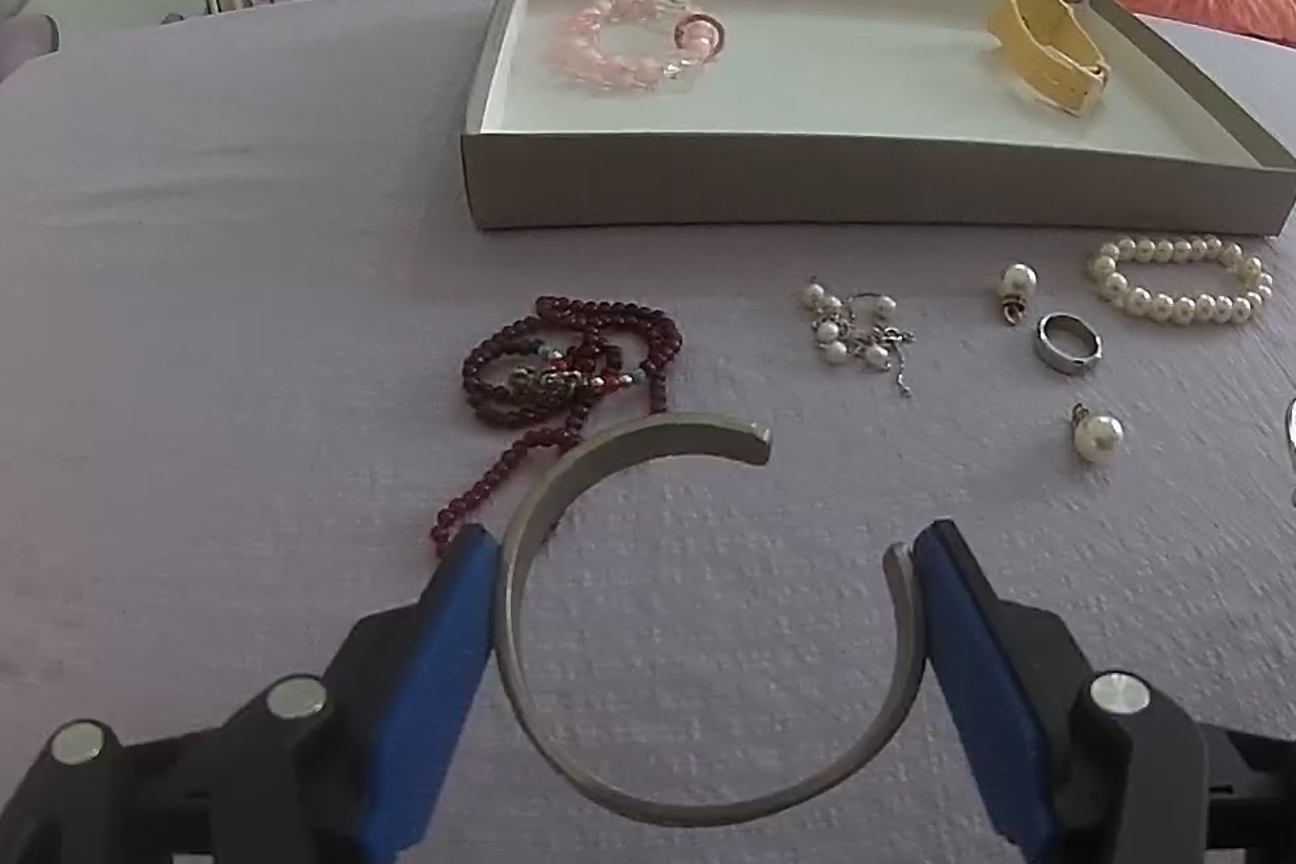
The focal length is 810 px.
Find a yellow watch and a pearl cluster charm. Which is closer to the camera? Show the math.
Yellow watch: at (1049, 58), depth: about 32.8 cm
Pearl cluster charm: at (859, 326), depth: about 22.7 cm
Comparison: 22.7 < 32.8
Closer: pearl cluster charm
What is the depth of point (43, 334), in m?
0.203
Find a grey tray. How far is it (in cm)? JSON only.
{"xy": [885, 202], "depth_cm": 25.4}
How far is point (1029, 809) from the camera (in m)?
0.063
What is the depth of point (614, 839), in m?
0.127
